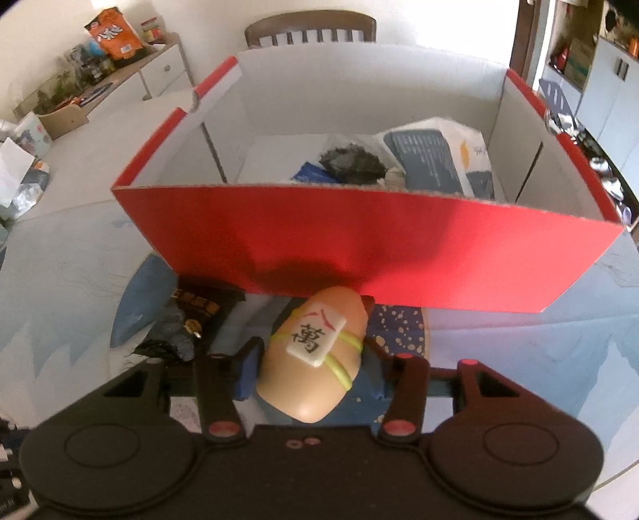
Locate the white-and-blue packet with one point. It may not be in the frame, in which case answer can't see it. (435,156)
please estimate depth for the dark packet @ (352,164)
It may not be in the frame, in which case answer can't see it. 23.6 cm.
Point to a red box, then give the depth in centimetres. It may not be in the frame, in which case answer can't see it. (380,260), 14.9 cm
